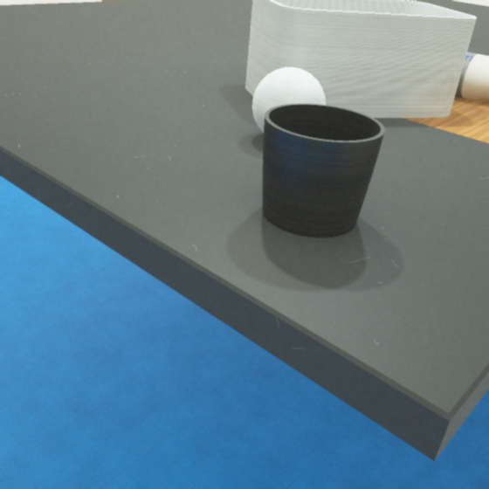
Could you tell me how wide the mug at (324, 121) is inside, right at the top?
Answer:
0.07 m
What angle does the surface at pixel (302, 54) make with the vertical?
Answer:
0 degrees
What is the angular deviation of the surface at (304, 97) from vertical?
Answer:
29 degrees
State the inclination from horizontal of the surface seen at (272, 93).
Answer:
62 degrees
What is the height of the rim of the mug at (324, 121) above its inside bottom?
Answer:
0.06 m
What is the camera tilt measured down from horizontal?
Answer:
30 degrees
